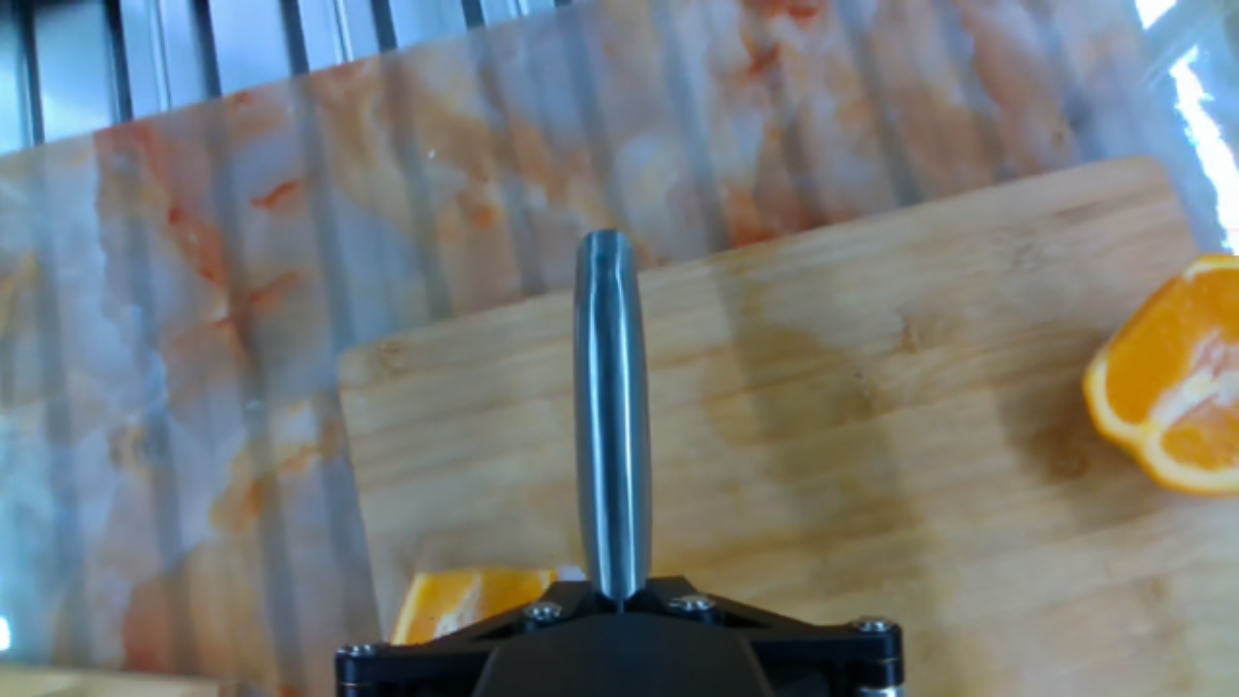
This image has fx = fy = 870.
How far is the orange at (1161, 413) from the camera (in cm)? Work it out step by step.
True size ≈ 6.6 cm
Endpoints: (1161, 289), (1161, 483)
Size in pixels = 483 - 289 = 194 px
Depth = focal length · true size / size in pixels = 870 · 6.6 / 194 = 29.6 cm
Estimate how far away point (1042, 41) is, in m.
0.38
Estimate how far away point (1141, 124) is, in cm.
36.8
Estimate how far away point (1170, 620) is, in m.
0.31
